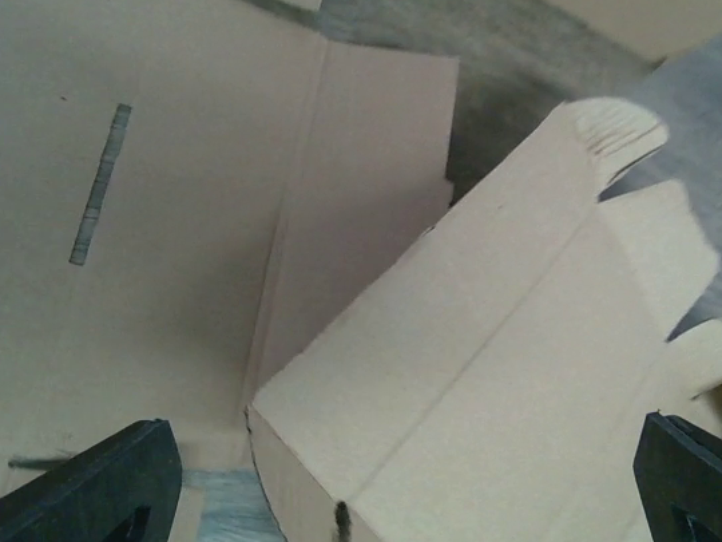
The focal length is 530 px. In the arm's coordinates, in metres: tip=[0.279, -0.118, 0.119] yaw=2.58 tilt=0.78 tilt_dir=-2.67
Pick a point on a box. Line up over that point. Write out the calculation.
Box: at (507, 333)
Where the gripper would land: (271, 411)
Error right in the picture ≈ 0.084 m
Error up in the picture ≈ 0.028 m
Picture right, in the arm's axes = (cos(yaw), sin(yaw)) = (cos(2.58), sin(2.58)) = (-0.846, 0.533)
Picture up, in the arm's axes = (-sin(yaw), cos(yaw)) = (-0.533, -0.846)
Move = error right · picture right + error up · picture up = 0.084 · (-0.846, 0.533) + 0.028 · (-0.533, -0.846) = (-0.086, 0.021) m
New position = tip + move = (0.279, -0.118) + (-0.086, 0.021) = (0.193, -0.097) m
Distance to move = √((-0.086)² + 0.021²) = 0.089 m
Lined up to begin with (within 0.02 m)? 0.089 ≥ 0.02, so no
